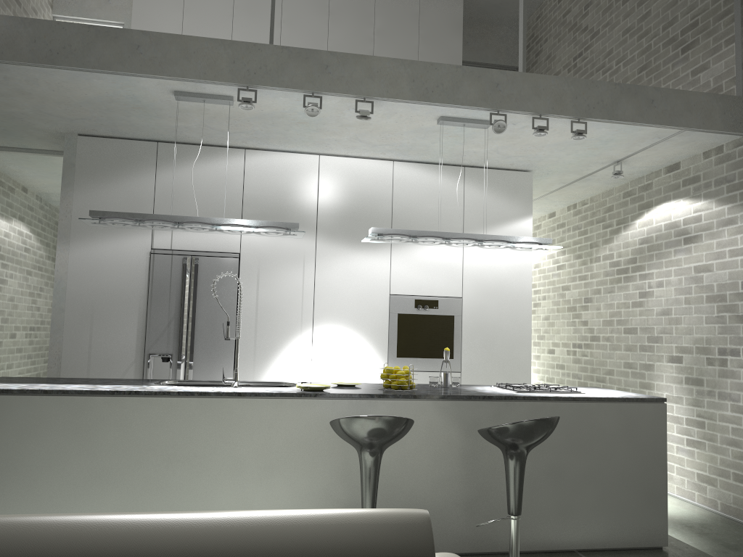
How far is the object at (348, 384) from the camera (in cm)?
450.8
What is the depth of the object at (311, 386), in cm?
406.4
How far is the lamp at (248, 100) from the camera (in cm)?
437.0
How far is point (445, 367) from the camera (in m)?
4.605
